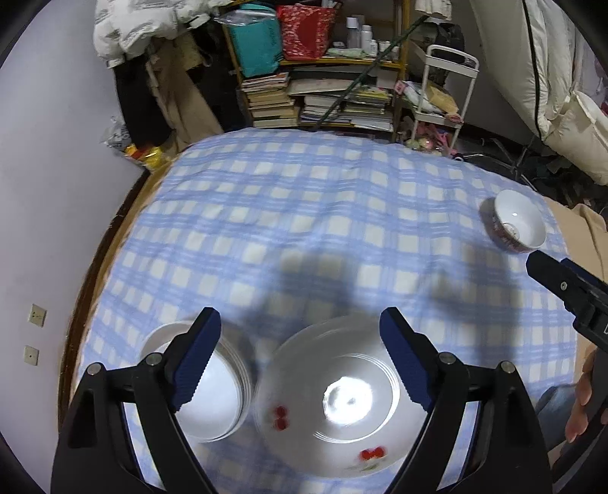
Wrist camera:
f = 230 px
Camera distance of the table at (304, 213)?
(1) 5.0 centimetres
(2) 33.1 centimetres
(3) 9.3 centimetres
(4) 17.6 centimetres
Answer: (2)
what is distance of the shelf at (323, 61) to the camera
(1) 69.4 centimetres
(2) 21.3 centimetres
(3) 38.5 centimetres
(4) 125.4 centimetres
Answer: (1)
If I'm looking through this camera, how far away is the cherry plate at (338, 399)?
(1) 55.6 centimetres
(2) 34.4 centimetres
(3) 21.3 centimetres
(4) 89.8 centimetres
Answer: (3)
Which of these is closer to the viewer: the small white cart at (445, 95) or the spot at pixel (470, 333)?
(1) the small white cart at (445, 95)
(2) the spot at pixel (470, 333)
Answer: (2)
